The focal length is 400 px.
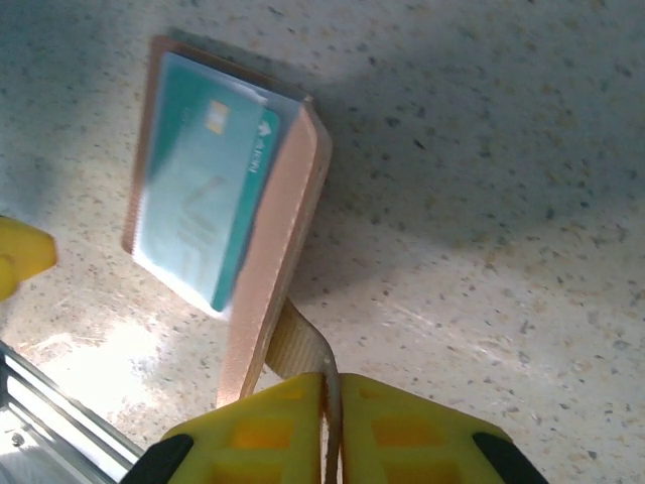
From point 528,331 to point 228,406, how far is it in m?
0.10

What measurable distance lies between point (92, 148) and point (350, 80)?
0.15 metres

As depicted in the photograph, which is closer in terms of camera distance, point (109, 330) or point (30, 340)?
point (109, 330)

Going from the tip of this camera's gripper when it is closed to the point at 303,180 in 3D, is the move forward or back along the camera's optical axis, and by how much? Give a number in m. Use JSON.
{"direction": "forward", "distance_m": 0.026}

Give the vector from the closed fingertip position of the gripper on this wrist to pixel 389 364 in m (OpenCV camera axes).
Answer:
(0.024, 0.012, 0.061)

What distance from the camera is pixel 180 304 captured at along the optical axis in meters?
0.20

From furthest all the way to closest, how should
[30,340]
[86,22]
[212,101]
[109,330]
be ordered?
1. [30,340]
2. [109,330]
3. [86,22]
4. [212,101]

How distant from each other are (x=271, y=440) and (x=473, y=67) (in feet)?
0.38

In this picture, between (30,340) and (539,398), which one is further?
(30,340)

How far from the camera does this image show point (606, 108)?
0.11 m

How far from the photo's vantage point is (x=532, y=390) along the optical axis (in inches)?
5.18

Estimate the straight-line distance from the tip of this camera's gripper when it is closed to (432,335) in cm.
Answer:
6.3

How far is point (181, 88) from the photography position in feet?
0.52

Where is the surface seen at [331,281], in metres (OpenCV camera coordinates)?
(0.003, 0.014, 0.158)

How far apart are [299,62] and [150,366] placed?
18.3 cm

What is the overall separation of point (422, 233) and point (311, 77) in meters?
0.07

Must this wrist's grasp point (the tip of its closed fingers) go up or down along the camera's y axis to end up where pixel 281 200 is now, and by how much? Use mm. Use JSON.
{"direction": "up", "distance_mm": 50}

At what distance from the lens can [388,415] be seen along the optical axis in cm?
7.0

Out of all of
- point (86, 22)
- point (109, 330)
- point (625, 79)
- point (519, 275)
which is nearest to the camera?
point (625, 79)

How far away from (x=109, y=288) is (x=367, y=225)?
16.5 centimetres

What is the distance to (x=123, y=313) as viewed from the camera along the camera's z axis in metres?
0.23

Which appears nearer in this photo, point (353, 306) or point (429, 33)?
point (429, 33)

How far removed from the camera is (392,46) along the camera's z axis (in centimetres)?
12.7

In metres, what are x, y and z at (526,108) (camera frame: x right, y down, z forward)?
(0.059, -0.040, 0.114)

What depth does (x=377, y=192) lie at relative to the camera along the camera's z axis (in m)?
0.14

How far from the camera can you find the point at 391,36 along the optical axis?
126 mm

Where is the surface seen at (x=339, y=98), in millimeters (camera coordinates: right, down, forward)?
(5, -52, 139)
